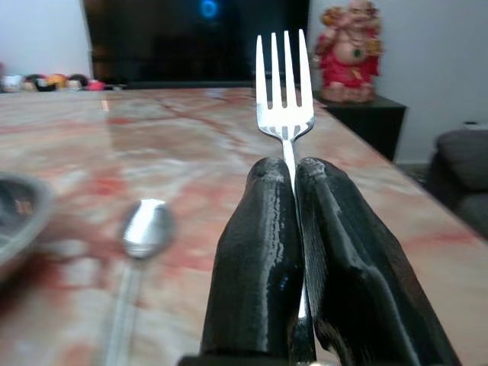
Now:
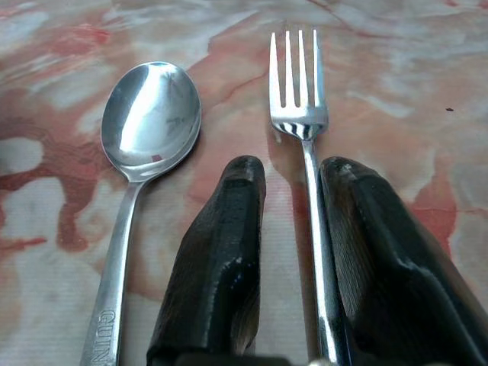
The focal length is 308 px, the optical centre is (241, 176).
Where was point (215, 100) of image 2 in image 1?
[181, 219]
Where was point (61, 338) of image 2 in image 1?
[94, 320]
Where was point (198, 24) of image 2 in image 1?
[177, 176]
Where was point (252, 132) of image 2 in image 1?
[198, 234]
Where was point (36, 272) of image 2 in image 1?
[81, 297]
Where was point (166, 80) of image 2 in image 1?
[154, 208]
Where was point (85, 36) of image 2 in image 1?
[108, 184]
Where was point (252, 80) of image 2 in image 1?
[203, 208]
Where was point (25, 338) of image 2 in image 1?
[78, 321]
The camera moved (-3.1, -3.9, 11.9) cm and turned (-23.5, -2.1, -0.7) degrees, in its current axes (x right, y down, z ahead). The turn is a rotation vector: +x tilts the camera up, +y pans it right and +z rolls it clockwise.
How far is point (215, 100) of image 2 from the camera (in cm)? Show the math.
In image 1: (181, 219)
Lens distortion: small
Without the rotation = (181, 219) rotated by (23.5, 2.1, 0.7) degrees = (192, 90)
Parallax in x = 192 - 215 = -23 px
Pixels from centre = 192 - 241 = -49 px
Depth = (focal length · move right - pixels from centre · move ahead) / parallax = (308 · (-3.1) - (-49) · 11.9) / (-23) = (-954.8 - (-583.1)) / (-23) = -371.7 / (-23) = 16.2 cm
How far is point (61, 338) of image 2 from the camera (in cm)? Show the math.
In image 1: (94, 320)
Lens distortion: small
Without the rotation = (94, 320) rotated by (23.5, 2.1, 0.7) degrees = (120, 182)
Parallax in y = 182 - 338 = -156 px
Pixels from centre = 182 - 176 = 6 px
Depth = (focal length · move down - pixels from centre · move ahead) / parallax = (308 · (-3.9) - 6 · 11.9) / (-156) = (-1201.2 - 71.4) / (-156) = -1272.6 / (-156) = 8.2 cm
